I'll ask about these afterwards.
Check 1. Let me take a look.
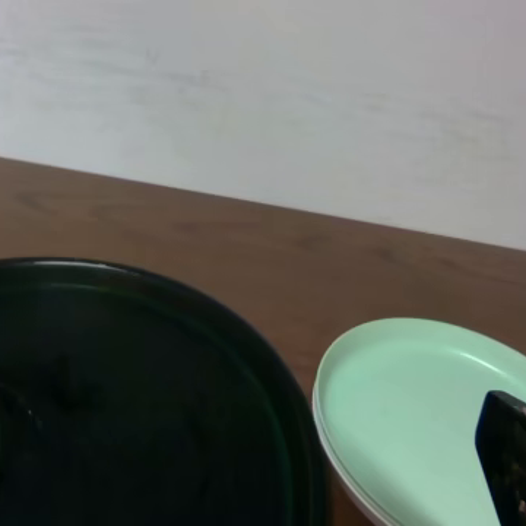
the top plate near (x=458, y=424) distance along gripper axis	17.0 cm
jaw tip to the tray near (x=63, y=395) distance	24.5 cm
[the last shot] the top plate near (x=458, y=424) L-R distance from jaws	right 14.8 cm
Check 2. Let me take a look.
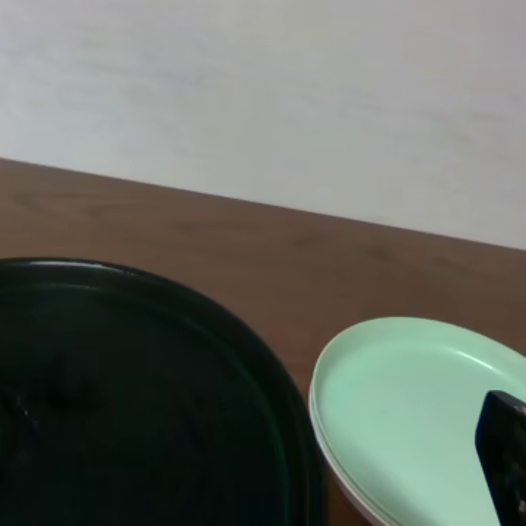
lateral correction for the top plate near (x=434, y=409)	right
